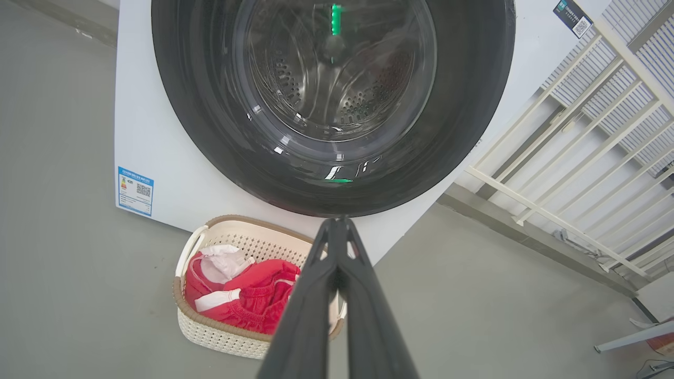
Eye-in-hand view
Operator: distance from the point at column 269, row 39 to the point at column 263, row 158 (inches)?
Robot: 7
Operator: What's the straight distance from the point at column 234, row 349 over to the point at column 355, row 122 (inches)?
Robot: 18
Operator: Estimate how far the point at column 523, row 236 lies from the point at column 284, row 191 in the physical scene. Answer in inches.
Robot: 64
